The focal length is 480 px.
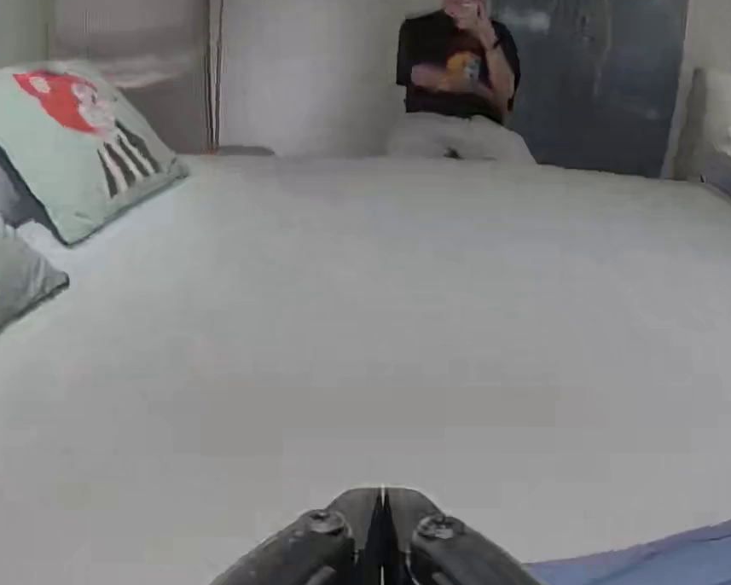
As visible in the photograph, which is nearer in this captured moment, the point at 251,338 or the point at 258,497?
the point at 258,497

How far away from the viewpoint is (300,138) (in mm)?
2673

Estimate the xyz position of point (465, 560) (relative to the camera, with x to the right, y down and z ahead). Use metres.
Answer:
(0.017, 0.048, 0.076)

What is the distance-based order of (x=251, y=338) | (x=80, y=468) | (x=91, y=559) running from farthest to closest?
1. (x=251, y=338)
2. (x=80, y=468)
3. (x=91, y=559)

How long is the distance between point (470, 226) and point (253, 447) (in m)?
0.555

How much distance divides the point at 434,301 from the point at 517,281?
5.17 inches

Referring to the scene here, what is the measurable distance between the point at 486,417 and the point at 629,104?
286.5 centimetres

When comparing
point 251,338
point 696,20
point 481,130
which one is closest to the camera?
point 251,338

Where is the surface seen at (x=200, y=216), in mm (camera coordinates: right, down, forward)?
(-294, -135, 825)

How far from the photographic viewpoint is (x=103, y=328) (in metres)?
0.508

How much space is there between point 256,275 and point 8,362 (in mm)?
327

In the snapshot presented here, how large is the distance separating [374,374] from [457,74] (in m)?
1.422

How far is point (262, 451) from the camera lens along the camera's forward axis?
0.364 meters

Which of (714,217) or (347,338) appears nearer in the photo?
(347,338)

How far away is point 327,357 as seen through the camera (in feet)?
1.558

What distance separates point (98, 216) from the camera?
76.0cm

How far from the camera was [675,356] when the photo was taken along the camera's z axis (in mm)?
466

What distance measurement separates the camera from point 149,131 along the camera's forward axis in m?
0.960

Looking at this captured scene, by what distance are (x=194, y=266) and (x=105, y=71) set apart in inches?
53.32

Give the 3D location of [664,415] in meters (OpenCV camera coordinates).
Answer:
(0.279, 0.117, 0.388)

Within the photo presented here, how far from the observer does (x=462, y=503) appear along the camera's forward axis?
1.050 feet

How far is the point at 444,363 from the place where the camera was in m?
0.467
